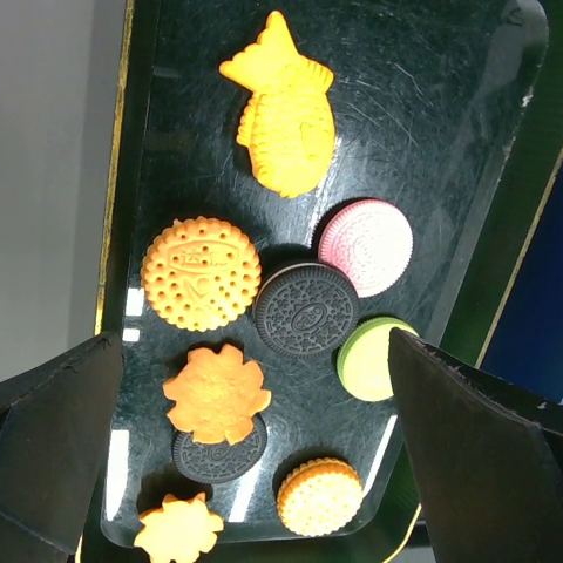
> To centre the tray at pixel column 433, row 90 in view, should the wrist camera pan right or left?
right
> Suppose a half-photo thumbnail must exclude the part of the tray at pixel column 433, row 90. Which half, right or left, should it show?
left
> If this photo were turned upside down, which would then appear lower in it: the black cookie at pixel column 307, row 302 or the orange flower-edged cookie at pixel column 218, row 393?
the black cookie
> If the orange flower-edged cookie at pixel column 218, row 393 were spun around to face directly toward the black cookie at pixel column 307, row 302, which side of the picture would it be facing, left or right?
right
> To narrow the gap between the orange flower-edged cookie at pixel column 218, row 393 and the black cookie at pixel column 307, row 302 by nudging only the black cookie at pixel column 307, row 302, which side of the black cookie at pixel column 307, row 302 do you touch, right or left, in the camera's view?
right
